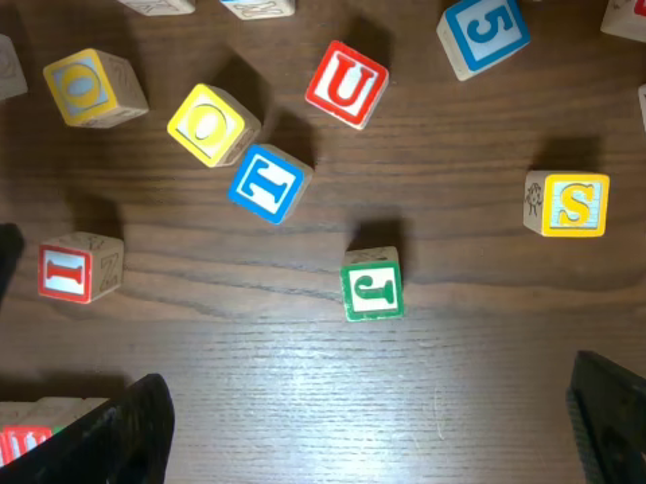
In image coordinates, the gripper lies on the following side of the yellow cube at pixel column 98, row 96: right.
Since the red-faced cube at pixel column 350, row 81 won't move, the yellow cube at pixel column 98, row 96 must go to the right in the image to meet it.
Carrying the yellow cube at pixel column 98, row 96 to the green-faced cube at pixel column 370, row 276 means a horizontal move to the right in the frame.
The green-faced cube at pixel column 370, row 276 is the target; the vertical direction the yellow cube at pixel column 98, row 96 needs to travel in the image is down.
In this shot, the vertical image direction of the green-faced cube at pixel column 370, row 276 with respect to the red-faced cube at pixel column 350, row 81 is down.
